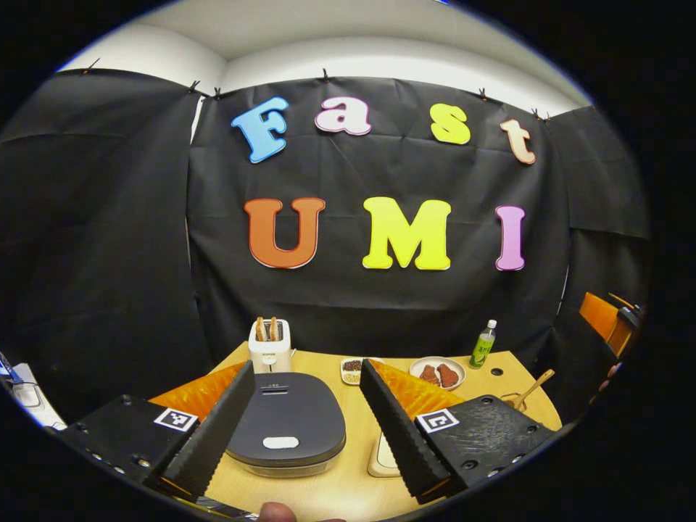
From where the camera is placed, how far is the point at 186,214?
31.26 inches

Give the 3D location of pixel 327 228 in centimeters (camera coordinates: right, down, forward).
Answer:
(-7.4, -13.8, 84.0)

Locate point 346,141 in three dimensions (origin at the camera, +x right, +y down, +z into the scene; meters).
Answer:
(0.012, -0.520, 0.784)

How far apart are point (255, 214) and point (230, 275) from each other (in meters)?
0.298

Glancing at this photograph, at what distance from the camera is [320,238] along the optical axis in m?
0.842

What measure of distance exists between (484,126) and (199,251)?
4.645 ft

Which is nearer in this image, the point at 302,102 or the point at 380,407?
the point at 380,407

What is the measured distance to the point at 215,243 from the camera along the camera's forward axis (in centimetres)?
83.3

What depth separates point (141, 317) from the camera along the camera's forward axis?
0.574m

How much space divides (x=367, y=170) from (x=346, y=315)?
61.7 cm

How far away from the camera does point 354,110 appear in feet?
2.510

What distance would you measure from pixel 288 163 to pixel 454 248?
2.413ft

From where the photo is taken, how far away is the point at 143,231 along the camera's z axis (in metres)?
0.588

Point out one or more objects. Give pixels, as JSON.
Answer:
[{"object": "table", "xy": [325, 486]}]

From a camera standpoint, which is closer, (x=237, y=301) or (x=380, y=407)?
(x=380, y=407)

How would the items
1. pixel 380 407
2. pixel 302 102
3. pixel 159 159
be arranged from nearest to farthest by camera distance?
pixel 380 407 → pixel 159 159 → pixel 302 102

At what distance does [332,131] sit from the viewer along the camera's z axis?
783mm

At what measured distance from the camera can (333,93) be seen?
75.5 cm
